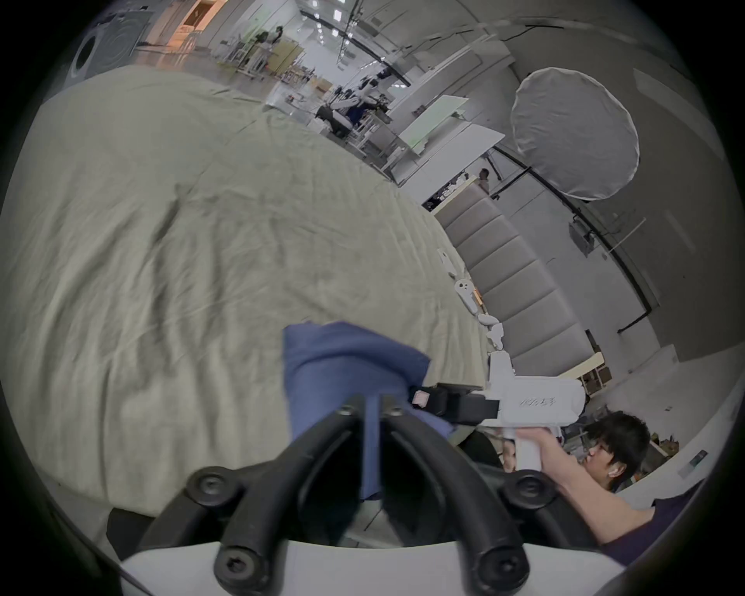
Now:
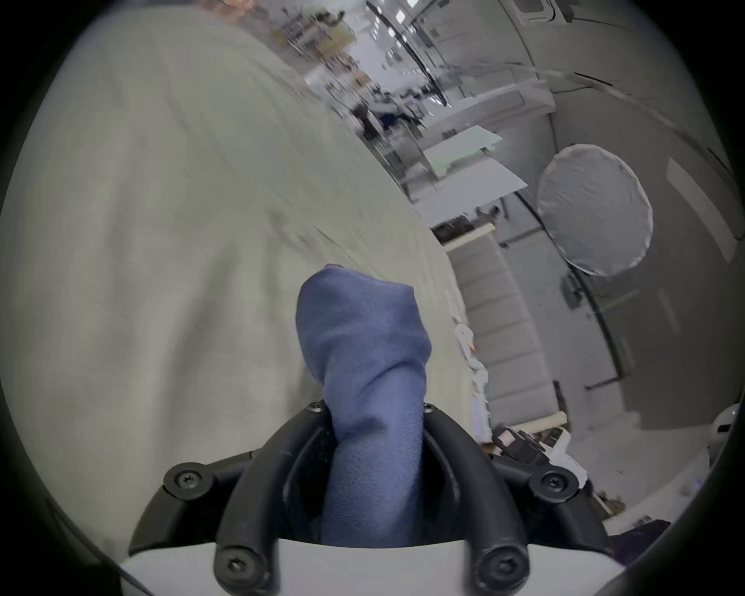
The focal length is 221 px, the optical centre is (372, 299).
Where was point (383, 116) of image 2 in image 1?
[348, 112]
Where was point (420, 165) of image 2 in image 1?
[398, 148]
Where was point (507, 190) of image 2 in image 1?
[486, 146]
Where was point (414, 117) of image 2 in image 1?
[379, 104]
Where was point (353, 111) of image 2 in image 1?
[317, 114]
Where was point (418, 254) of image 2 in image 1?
[388, 212]
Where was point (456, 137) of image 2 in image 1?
[426, 112]
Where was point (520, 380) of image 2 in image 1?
[543, 327]
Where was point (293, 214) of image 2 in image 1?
[201, 178]
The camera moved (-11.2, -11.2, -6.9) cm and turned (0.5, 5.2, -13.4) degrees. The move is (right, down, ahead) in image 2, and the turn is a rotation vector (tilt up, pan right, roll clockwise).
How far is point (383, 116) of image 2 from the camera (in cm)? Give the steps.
In image 1: (348, 112)
Lens distortion: too large to triangulate
Depth: about 310.6 cm
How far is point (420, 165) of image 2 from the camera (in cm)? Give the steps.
In image 1: (398, 148)
Lens distortion: too large to triangulate
Depth: about 396.3 cm
